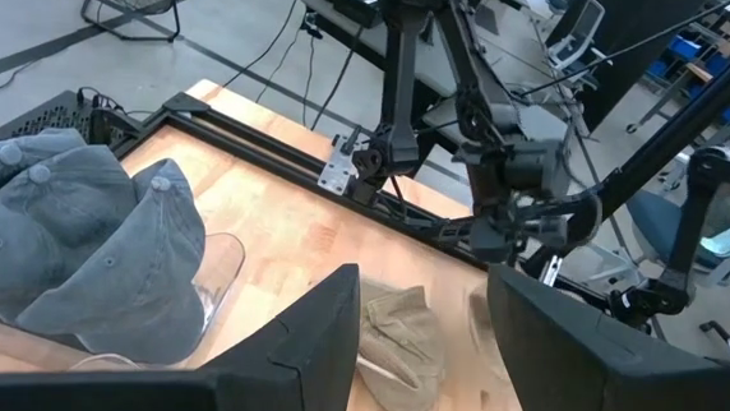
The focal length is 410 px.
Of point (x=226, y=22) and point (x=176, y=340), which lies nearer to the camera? point (x=176, y=340)
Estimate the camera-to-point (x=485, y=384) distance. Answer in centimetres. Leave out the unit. 60.2
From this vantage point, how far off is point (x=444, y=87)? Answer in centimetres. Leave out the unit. 101.0
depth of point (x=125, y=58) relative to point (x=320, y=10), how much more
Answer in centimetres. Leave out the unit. 114.1
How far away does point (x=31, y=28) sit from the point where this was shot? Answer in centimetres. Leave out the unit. 204.7
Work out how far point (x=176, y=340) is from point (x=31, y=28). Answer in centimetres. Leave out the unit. 235.8
